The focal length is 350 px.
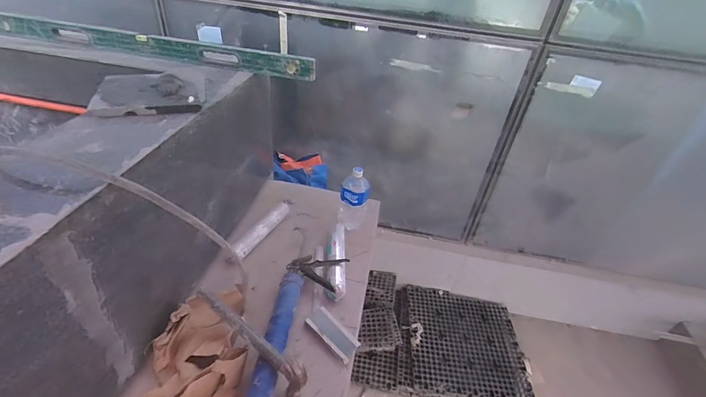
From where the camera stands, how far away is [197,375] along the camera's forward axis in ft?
2.28

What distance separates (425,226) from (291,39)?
103.7 cm

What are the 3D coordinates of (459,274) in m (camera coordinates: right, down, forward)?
(0.558, 0.400, 1.833)

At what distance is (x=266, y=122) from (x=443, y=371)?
1283 millimetres

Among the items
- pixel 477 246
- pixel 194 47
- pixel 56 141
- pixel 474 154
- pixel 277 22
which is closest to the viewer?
pixel 56 141

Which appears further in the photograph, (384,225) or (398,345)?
(384,225)

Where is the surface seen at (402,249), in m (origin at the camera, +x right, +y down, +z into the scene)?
(0.258, 0.268, 1.824)

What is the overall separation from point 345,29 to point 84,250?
41.40 inches

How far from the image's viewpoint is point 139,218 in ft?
2.14

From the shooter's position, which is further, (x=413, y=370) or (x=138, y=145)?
(x=413, y=370)

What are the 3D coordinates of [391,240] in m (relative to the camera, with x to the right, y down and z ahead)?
(0.200, 0.218, 1.799)

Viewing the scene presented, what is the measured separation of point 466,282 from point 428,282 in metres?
0.20

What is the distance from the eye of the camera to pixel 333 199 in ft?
4.49

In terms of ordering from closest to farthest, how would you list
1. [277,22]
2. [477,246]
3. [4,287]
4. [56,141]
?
[4,287] → [56,141] → [277,22] → [477,246]

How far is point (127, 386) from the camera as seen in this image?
2.352 feet

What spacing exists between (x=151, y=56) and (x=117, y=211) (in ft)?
2.06

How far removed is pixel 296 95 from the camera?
1.42 metres

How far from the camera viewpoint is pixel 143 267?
707 millimetres

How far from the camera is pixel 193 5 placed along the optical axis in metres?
1.26

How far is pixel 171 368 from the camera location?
0.75 m

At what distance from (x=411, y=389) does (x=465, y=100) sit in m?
1.23

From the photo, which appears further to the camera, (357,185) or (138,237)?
(357,185)

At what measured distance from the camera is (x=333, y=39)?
1264 millimetres
